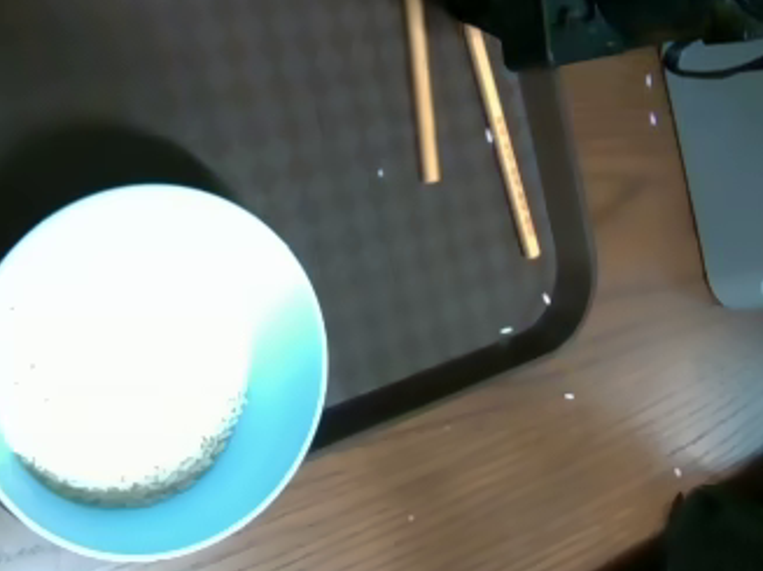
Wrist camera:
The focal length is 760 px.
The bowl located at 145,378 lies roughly 7.5 in from the fingertips.
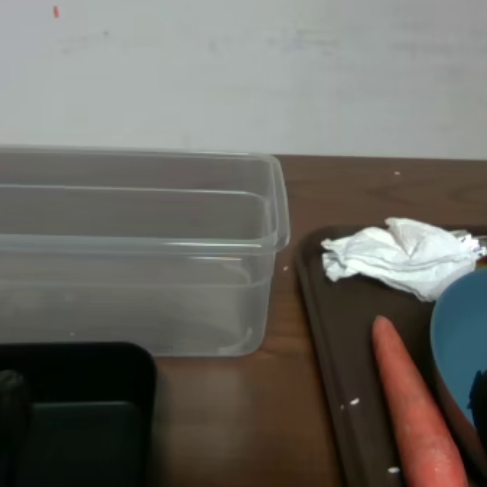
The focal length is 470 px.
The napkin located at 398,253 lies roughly 12.3 in from the fingertips.
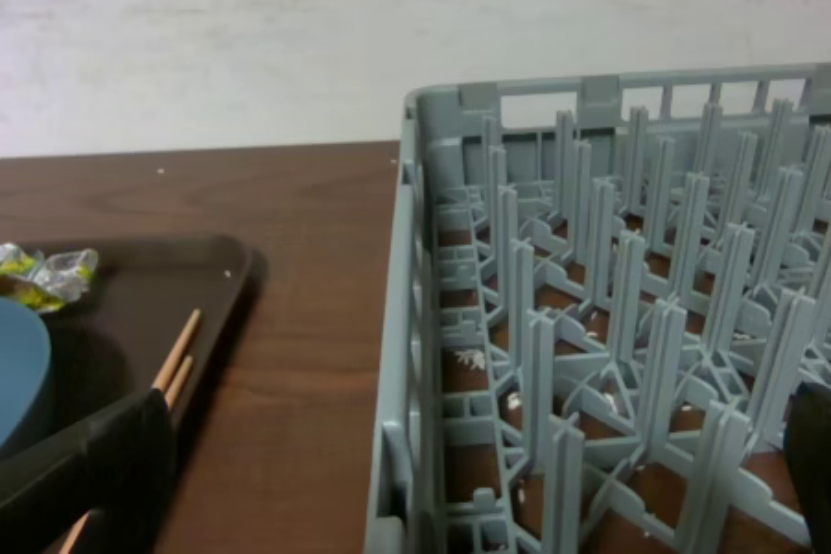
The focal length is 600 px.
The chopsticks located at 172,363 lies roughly 11.9 in from the fingertips.
